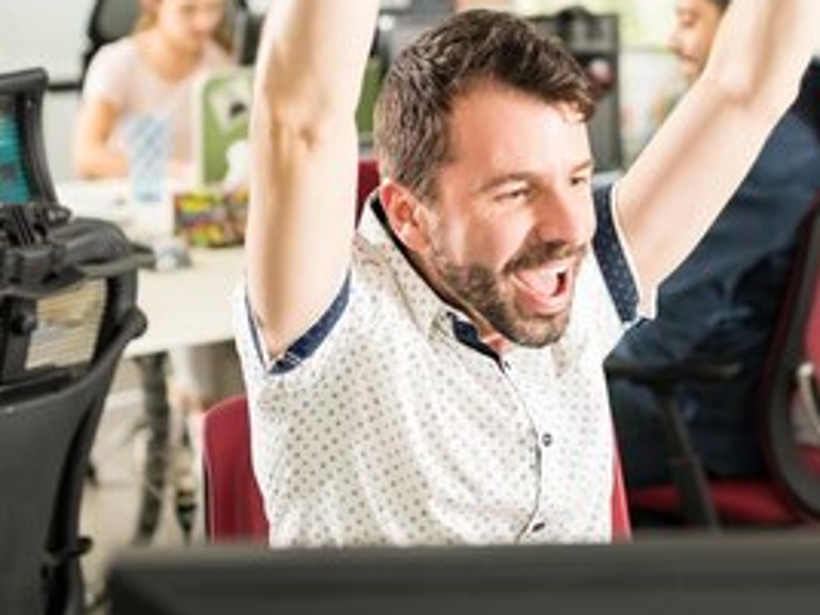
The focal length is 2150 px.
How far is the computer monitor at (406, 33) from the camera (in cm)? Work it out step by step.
Edges: (383, 67), (451, 10)
Physical size ~ 20.9 cm
Apparent size = sqrt((451 - 383)**2 + (67 - 10)**2) = 89 px
Depth = focal length * physical size / apparent size = 2150 * 20.9 / 89 = 504.9 cm
